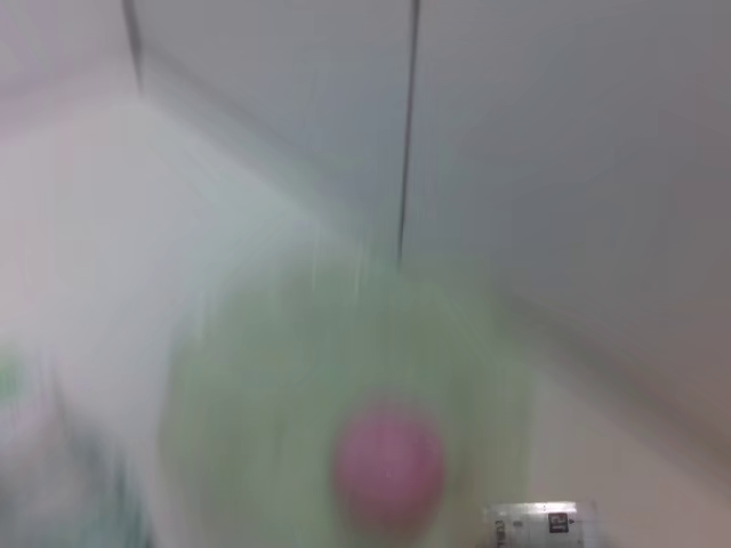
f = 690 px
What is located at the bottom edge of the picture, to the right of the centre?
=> It is a pale, light-coloured piece with small dark printed markings, likely part of the gripper.
Find the depth of the point at column 360, row 499. (Unit: cm) Answer in JSON.
=> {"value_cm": 39.0}
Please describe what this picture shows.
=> The picture is a blurry close view of a pale surface beside grey panels, with a pink item resting on something light green and a small part of a device visible at the bottom edge.
Could you estimate how far the point at column 24, row 64 is from the camera in cm? Answer in JSON.
=> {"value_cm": 68.7}
Report the depth difference of the point at column 2, row 363 with respect to the point at column 660, row 139. (Unit: cm) Answer in JSON.
=> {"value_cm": 10.2}
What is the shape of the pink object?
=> Roughly round
depth from camera for the plate near column 264, row 389
(Unit: cm) Answer in JSON.
=> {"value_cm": 45.3}
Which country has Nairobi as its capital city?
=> Kenya
